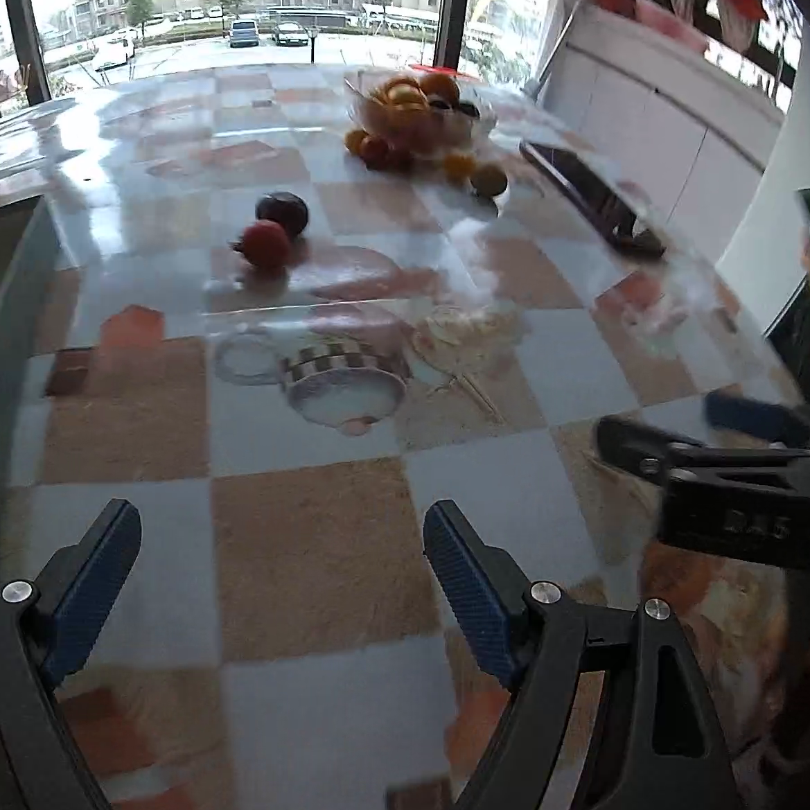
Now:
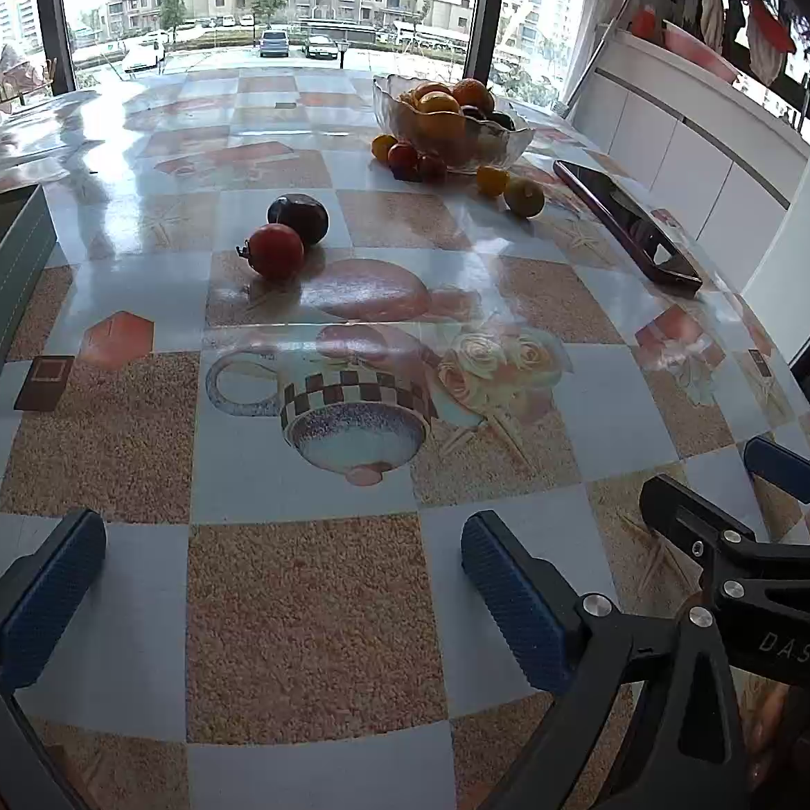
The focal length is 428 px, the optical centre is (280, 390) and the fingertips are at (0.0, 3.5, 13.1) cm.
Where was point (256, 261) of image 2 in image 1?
[248, 254]
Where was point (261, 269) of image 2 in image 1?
[253, 261]
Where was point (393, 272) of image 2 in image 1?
[370, 256]
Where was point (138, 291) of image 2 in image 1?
[144, 286]
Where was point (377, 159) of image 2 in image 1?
[350, 151]
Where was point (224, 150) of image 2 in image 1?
[207, 151]
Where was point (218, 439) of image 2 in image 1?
[228, 406]
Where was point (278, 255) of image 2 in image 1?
[267, 248]
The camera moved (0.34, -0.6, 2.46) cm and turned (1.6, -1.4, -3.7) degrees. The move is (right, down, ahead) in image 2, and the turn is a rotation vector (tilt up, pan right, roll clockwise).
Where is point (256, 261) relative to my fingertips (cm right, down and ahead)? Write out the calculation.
Same point in image 1: (248, 254)
Lens distortion: small
Corrected for the turn = (248, 254) rotated by (-1.6, 1.4, 3.7) degrees = (267, 266)
Parallax in x = 267 - 256 = 11 px
Pixels from centre = 267 - 280 = -13 px
Depth = (focal length × move right - pixels from centre × move ahead) / parallax = (428 × 0.34 - (-13) × 2.46) / 11 = (145.52 - (-31.98)) / 11 = 177.5 / 11 = 16.1 cm
Right of the camera = (x - centre x) × depth / focal length = (256 - 280) × 16.1 / 428 = -0.9 cm
Down from the camera = (y - centre y) × depth / focal length = (261 - 390) × 16.1 / 428 = -4.9 cm
Offset = (right, down, depth) - fingertips = (-0.9, -4.9, 16.1) - (0.0, 3.5, 13.1) = (-0.9, -8.4, 3.0) cm
Between the fingers? no
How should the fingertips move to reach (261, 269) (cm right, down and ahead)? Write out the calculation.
Same point in image 1: (253, 261)
Lens distortion: too large to triangulate
Estimated depth ≈ 16.8 cm
Right of the camera ≈ -0.8 cm
Down from the camera ≈ -4.9 cm
Offset = (right, down, depth) - fingertips = (-0.8, -4.9, 16.8) - (0.0, 3.5, 13.1) = (-0.8, -8.4, 3.7) cm
Between the fingers? no
